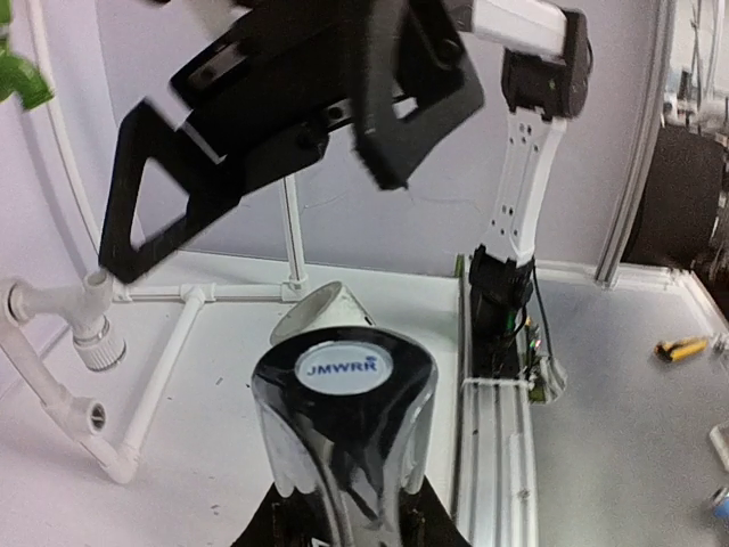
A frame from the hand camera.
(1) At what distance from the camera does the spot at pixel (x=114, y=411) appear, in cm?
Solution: Roughly 46.5 centimeters from the viewpoint.
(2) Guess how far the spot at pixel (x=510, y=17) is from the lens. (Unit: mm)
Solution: The spot at pixel (x=510, y=17) sits about 258 millimeters away.
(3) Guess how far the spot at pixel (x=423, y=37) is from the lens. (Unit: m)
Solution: Its depth is about 0.100 meters.
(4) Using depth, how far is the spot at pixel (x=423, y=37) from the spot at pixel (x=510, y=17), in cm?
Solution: Around 23.7 centimeters.
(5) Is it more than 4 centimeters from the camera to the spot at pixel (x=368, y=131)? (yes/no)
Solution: Yes
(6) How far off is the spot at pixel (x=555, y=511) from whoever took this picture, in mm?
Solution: Somewhere near 336 millimeters.
